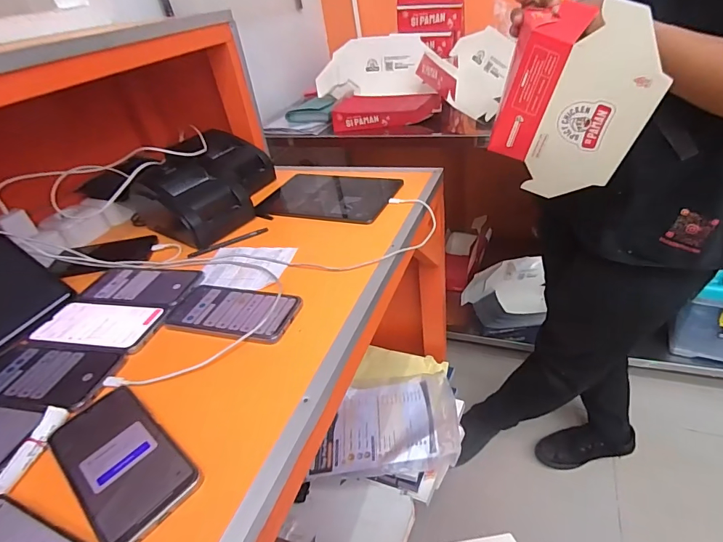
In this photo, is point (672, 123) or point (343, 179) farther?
point (343, 179)

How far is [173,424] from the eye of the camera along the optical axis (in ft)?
1.409

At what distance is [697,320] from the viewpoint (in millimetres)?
1137

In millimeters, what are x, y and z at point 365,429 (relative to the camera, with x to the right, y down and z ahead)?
(13, 369, 960)

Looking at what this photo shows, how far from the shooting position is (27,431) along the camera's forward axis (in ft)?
1.451

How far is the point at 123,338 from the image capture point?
0.538 metres

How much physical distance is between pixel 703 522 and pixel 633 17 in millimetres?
1338

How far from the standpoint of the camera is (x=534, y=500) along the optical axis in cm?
114.8

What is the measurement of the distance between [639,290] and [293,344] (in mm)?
636

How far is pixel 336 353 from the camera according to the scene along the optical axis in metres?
0.460

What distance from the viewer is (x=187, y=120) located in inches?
41.91

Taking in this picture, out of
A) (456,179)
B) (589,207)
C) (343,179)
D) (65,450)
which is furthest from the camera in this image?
(456,179)

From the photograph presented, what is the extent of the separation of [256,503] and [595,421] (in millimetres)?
1108

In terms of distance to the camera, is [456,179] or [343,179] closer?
[343,179]

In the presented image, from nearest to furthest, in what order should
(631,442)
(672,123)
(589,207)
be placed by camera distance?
(672,123) → (589,207) → (631,442)

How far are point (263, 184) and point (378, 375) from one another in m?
0.549

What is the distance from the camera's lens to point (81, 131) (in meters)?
0.921

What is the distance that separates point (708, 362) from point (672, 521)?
1.552 ft

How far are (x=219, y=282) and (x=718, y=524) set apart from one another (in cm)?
142.9

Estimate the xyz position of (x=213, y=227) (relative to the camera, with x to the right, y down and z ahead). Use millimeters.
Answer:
(-251, -76, 726)

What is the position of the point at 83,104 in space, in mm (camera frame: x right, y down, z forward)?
(-571, -344, 891)

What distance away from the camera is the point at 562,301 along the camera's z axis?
88.2 cm

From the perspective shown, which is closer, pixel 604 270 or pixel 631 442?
pixel 604 270
